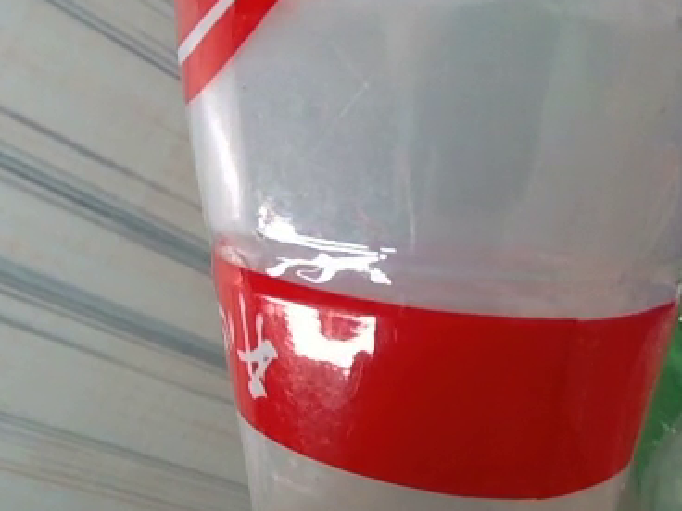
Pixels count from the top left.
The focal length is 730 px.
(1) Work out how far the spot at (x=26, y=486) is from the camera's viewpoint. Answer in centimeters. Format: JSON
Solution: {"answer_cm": 60.0}
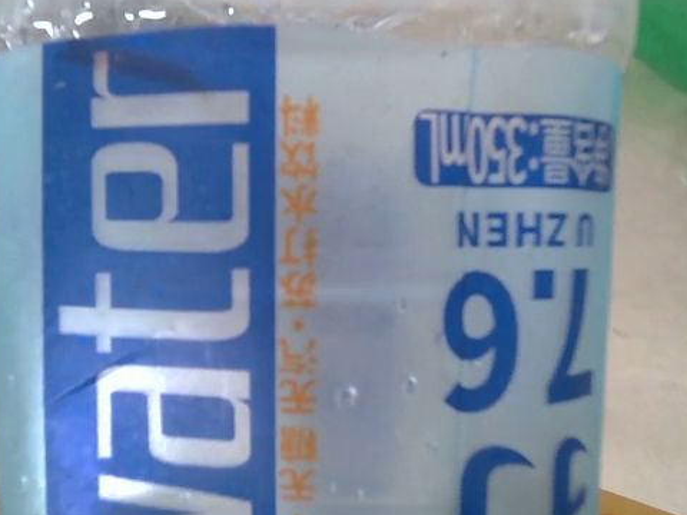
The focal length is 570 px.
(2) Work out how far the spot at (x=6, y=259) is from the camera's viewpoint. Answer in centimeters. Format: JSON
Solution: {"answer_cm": 5.4}
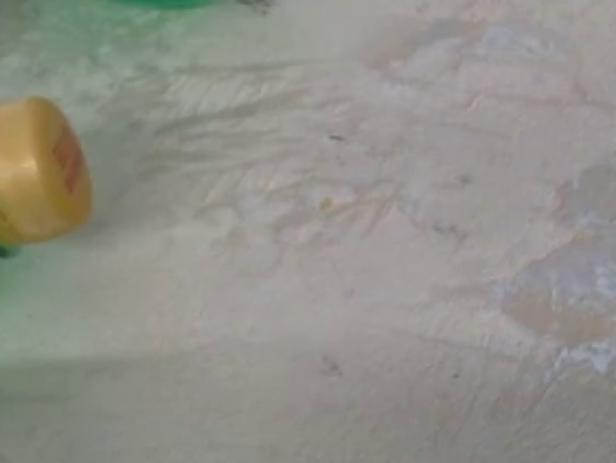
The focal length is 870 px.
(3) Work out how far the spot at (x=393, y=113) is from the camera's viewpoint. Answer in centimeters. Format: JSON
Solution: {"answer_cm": 21.6}
